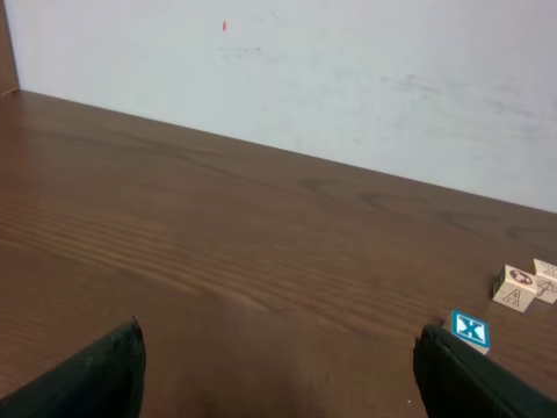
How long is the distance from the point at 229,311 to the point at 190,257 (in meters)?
0.08

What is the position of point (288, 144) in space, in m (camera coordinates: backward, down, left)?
(-0.613, -0.105, -0.016)

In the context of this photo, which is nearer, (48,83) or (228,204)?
(228,204)

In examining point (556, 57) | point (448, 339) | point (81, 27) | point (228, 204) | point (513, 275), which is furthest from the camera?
point (81, 27)

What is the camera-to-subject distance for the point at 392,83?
539 mm

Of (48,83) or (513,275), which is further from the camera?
(48,83)

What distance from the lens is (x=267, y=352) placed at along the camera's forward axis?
0.945 ft

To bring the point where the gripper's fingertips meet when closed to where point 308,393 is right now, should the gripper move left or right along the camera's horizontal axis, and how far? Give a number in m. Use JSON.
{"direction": "right", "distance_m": 0.021}

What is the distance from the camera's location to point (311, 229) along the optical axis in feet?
1.44

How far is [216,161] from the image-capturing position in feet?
1.79

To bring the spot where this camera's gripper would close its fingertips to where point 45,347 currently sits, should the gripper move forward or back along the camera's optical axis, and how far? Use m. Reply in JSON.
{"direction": "forward", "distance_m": 0.167}

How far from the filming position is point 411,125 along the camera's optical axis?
563 millimetres

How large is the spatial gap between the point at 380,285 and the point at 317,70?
0.33 metres

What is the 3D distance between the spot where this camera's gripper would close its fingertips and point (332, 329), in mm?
237

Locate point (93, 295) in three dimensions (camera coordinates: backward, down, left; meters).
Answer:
(-0.307, 0.070, 0.151)

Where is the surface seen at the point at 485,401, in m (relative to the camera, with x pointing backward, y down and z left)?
(-0.066, 0.034, -0.037)

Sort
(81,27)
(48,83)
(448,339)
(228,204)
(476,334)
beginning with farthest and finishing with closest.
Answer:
(48,83) → (81,27) → (228,204) → (476,334) → (448,339)

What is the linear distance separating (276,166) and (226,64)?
17.3 centimetres

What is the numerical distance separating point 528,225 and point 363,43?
35.1cm

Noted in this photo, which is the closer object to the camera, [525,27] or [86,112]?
[525,27]

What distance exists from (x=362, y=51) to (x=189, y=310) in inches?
16.52

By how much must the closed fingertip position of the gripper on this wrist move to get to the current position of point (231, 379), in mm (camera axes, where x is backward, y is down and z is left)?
(-170, 86, 33)

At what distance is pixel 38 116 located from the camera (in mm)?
574

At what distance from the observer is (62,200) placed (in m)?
0.41

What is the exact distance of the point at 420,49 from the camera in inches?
20.16

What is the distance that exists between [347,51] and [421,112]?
0.459 feet

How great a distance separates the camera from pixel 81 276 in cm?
32.2
